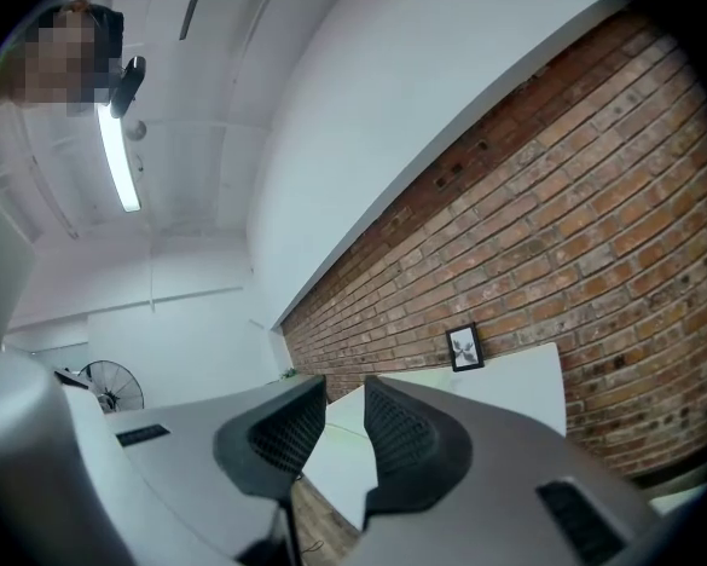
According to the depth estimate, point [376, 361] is 3 feet from the camera.
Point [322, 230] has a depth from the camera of 3 feet.
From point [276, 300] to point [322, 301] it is 2 feet.
